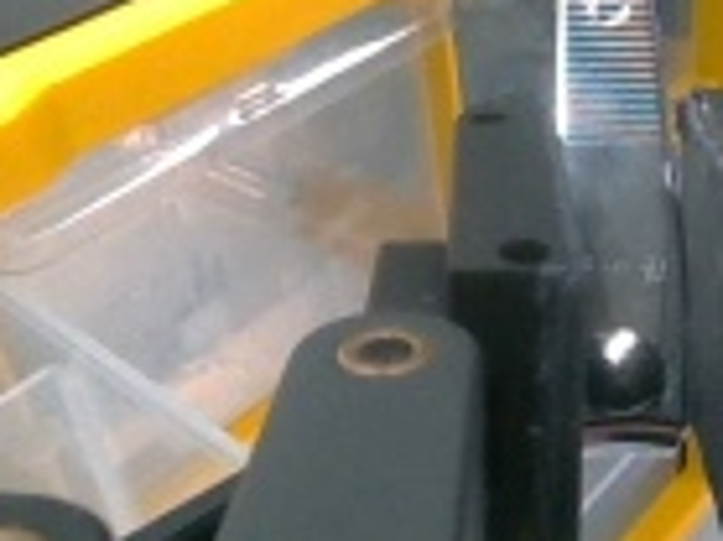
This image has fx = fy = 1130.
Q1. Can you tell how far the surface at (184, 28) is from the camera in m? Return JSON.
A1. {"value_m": 0.21}

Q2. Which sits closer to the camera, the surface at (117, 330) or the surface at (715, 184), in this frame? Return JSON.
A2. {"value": "surface at (715, 184)"}

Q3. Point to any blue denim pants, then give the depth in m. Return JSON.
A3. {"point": null, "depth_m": null}

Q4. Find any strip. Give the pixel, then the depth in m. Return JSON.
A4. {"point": [611, 54], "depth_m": 0.13}

